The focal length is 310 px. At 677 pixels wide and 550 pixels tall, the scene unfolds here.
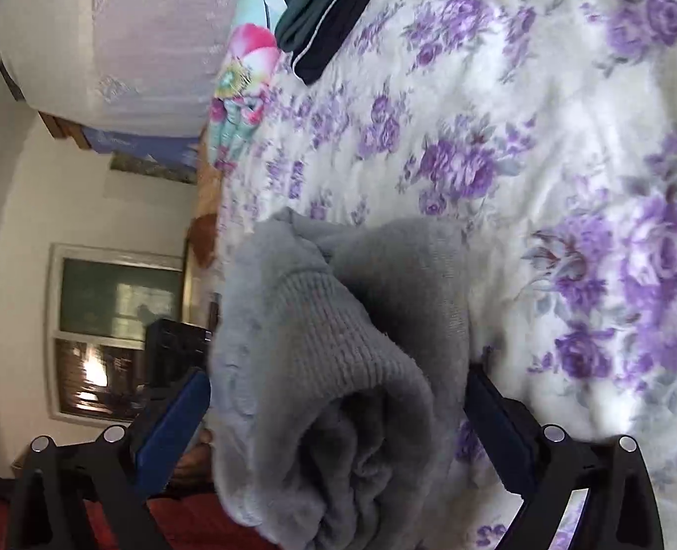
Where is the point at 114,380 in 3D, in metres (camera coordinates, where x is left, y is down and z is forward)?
(1.571, 0.730, 1.624)

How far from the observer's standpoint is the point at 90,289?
4.725 ft

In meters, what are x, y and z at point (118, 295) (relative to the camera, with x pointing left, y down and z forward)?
(1.380, 0.119, 1.560)

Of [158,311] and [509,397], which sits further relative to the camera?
[158,311]

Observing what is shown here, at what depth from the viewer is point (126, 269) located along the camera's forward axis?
5.185 feet

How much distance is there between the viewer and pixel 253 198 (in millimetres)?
481

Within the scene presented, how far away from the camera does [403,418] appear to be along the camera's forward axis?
0.081 metres

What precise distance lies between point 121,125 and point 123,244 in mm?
808

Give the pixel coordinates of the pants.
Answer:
(334, 317)

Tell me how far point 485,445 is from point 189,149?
1754mm

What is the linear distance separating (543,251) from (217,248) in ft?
2.976

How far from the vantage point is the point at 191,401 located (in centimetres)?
8.9

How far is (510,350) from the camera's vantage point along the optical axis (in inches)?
3.77

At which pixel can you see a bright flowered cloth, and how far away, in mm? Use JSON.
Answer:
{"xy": [244, 73], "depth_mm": 464}

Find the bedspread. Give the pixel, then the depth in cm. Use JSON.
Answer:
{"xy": [557, 143], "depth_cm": 8.1}

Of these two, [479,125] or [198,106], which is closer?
[479,125]

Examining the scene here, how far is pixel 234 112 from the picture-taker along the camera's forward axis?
551mm

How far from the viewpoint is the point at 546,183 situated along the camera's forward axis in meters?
0.087

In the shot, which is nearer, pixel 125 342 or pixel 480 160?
pixel 480 160

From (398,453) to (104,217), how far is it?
204.8 centimetres
